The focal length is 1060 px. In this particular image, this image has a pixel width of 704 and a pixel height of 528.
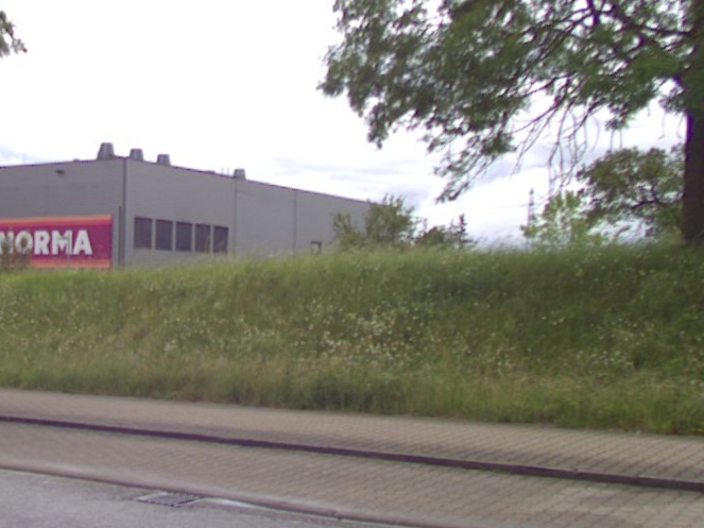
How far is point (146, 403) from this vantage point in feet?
53.0

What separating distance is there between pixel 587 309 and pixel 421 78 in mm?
4278

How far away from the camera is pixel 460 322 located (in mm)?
17893

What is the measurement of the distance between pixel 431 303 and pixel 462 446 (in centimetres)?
733

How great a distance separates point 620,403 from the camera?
13313mm

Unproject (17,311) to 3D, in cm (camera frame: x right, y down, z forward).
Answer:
(-760, 106, 2345)

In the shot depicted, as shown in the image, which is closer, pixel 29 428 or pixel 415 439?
pixel 415 439

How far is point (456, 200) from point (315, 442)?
8466 millimetres

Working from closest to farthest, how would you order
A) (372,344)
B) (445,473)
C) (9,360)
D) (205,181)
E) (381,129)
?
(445,473)
(372,344)
(381,129)
(9,360)
(205,181)

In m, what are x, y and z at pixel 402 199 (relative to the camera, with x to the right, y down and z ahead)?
(2.30, -3.13, 54.77)

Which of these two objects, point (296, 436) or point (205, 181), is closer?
point (296, 436)

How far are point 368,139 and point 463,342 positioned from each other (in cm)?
410

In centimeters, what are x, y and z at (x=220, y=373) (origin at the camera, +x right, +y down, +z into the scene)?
(-199, 162, 1615)

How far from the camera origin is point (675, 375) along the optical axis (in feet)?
49.0

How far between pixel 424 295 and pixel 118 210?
53.4 meters

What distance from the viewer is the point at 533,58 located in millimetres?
16864

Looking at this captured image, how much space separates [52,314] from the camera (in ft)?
74.6

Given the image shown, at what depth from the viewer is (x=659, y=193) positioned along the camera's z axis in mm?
51015

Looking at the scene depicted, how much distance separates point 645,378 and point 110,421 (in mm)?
7126

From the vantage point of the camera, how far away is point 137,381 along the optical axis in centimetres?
1671

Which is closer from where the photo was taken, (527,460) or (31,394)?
(527,460)

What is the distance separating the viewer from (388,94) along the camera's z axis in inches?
668

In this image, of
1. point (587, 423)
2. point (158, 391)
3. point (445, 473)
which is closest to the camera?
point (445, 473)
